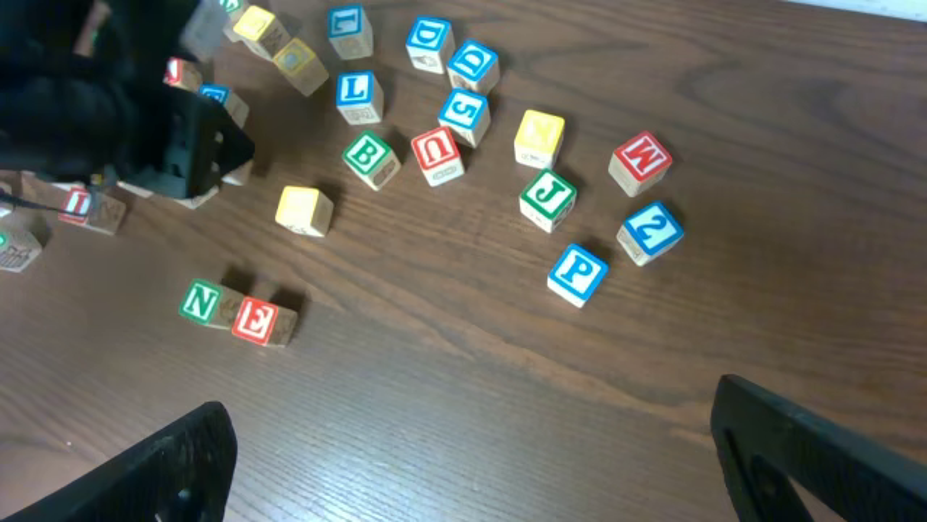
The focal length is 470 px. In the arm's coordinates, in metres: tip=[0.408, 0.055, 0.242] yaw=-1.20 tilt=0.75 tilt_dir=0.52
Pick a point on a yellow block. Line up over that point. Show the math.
Yellow block: pixel (539, 135)
Where the gripper would land: (510, 414)
Error right in the image ≈ 0.028 m
Error up in the image ≈ 0.195 m
Image right, in the arm's axes = (cos(yaw), sin(yaw)) = (cos(-1.20), sin(-1.20)) = (0.362, -0.932)
Image up, in the arm's axes = (-sin(yaw), cos(yaw)) = (0.932, 0.362)
Move = error right × image right + error up × image up = 0.028 × (0.362, -0.932) + 0.195 × (0.932, 0.362) = (0.192, 0.044) m
Target = tip + move = (0.408, 0.055) + (0.192, 0.044) = (0.600, 0.099) m
Distance to move = √(0.192² + 0.044²) = 0.197 m
Lined up before the move (within 0.02 m)? 0.197 ≥ 0.02, so no
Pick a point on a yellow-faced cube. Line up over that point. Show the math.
Yellow-faced cube: pixel (304, 209)
Where the gripper would land: (510, 414)
Error right in the image ≈ -0.151 m
Error up in the image ≈ 0.149 m
Image right, in the arm's axes = (cos(yaw), sin(yaw)) = (cos(-1.20), sin(-1.20)) = (0.362, -0.932)
Image up, in the arm's axes = (-sin(yaw), cos(yaw)) = (0.932, 0.362)
Move = error right × image right + error up × image up = -0.151 × (0.362, -0.932) + 0.149 × (0.932, 0.362) = (0.084, 0.195) m
Target = tip + move = (0.408, 0.055) + (0.084, 0.195) = (0.492, 0.250) m
Distance to move = √(0.084² + 0.195²) = 0.212 m
Lined up before the move (within 0.02 m)? 0.212 ≥ 0.02, so no
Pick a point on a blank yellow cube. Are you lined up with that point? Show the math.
Blank yellow cube: pixel (258, 28)
Where the gripper would land: (510, 414)
Error right in the image ≈ -0.211 m
Error up in the image ≈ 0.323 m
Image right, in the arm's axes = (cos(yaw), sin(yaw)) = (cos(-1.20), sin(-1.20)) = (0.362, -0.932)
Image up, in the arm's axes = (-sin(yaw), cos(yaw)) = (0.932, 0.362)
Move = error right × image right + error up × image up = -0.211 × (0.362, -0.932) + 0.323 × (0.932, 0.362) = (0.225, 0.314) m
Target = tip + move = (0.408, 0.055) + (0.225, 0.314) = (0.633, 0.369) m
Distance to move = √(0.225² + 0.314²) = 0.386 m
Lined up (within 0.02 m)? 0.386 ≥ 0.02, so no
